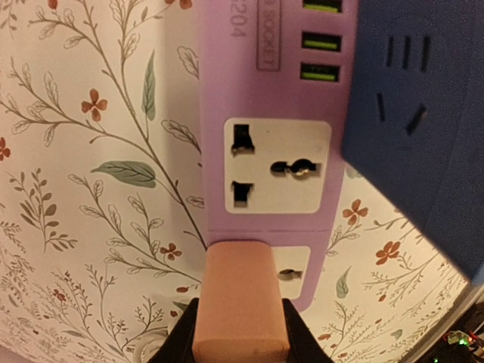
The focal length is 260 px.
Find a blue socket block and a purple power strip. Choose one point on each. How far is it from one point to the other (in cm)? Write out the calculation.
Blue socket block: pixel (423, 113), depth ≈ 4.1 cm
Purple power strip: pixel (265, 76), depth ≈ 6.9 cm
Offset in the image plane ≈ 3.4 cm
Depth offset = 6.9 − 4.1 = 2.8 cm
Distance = √(offset in the image plane² + depth offset²) = √(3.4² + 2.8²) = 4.4 cm
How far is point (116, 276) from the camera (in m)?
0.148
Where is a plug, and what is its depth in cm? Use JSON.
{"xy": [242, 303], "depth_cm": 6.7}
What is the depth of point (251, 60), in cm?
6.7
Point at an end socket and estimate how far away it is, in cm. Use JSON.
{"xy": [296, 273], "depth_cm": 10.6}
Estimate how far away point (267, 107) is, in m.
0.074
